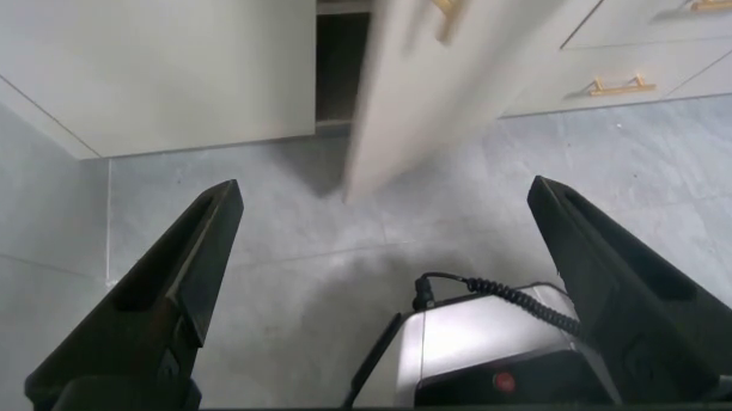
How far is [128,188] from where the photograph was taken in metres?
0.817

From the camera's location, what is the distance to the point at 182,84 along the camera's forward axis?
1.824 feet

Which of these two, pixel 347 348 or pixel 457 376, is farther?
pixel 347 348

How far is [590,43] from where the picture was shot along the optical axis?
25.93 inches

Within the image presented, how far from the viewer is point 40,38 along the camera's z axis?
1.421 ft

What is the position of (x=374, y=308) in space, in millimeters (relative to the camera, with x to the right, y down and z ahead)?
(20, 213, 799)

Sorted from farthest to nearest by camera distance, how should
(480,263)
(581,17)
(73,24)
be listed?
(480,263) > (581,17) > (73,24)

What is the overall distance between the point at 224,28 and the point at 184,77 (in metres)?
0.112

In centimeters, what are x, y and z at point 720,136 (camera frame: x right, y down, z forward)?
(96.3, -18.6, 105.0)

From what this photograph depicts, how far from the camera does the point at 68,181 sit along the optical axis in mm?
654

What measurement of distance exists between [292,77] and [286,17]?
0.120 m

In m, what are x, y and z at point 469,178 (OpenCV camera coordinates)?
(0.247, -0.064, 0.925)

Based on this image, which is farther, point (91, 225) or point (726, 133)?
point (726, 133)

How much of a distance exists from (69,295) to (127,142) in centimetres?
27.4

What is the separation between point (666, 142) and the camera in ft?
3.359

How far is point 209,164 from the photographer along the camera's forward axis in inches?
33.65

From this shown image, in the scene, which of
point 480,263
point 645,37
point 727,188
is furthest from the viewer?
point 727,188

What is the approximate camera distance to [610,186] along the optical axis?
961 mm

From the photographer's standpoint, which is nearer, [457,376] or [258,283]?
[457,376]

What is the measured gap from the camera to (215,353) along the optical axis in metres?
0.739

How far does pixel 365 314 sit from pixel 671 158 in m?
0.899

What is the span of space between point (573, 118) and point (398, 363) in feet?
2.674

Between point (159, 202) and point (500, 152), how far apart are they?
794 mm
